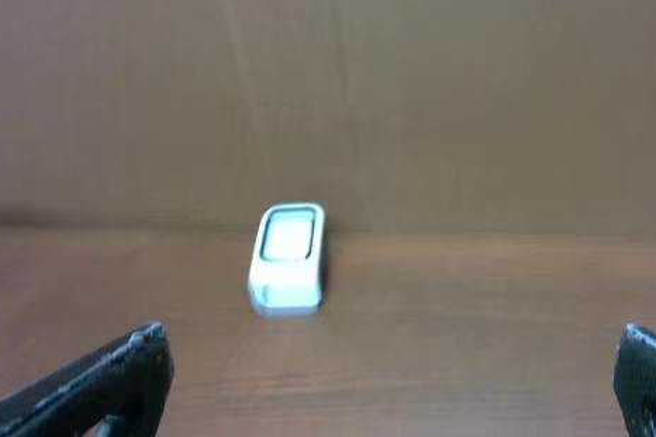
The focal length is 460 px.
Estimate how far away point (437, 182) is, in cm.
66.6
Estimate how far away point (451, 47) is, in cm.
55.9
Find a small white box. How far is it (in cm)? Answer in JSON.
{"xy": [287, 255], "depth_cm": 60.2}
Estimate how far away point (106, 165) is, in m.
0.760
